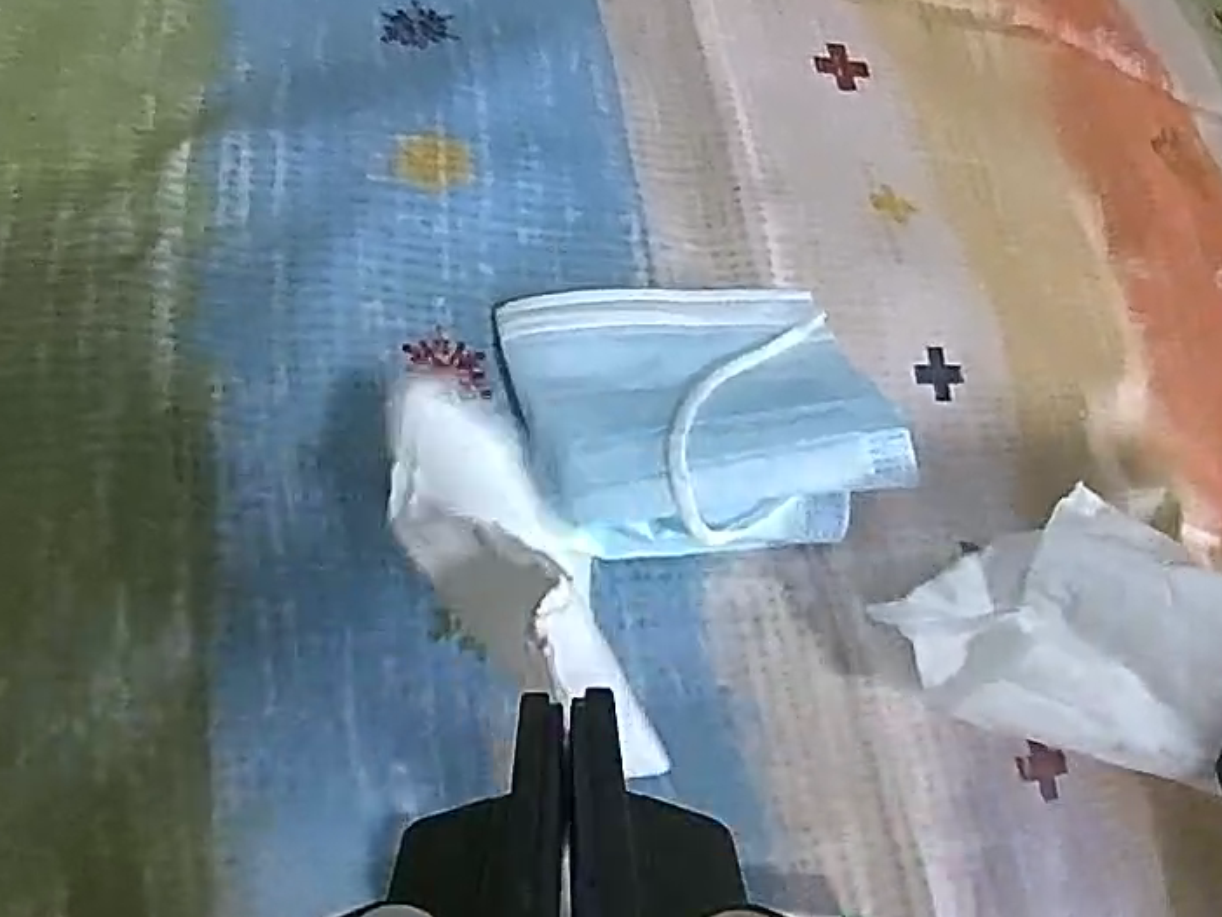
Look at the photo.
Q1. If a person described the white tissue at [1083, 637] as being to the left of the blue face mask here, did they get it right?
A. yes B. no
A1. B

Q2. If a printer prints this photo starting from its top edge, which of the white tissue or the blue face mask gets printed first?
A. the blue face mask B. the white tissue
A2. A

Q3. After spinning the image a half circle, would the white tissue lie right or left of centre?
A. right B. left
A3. B

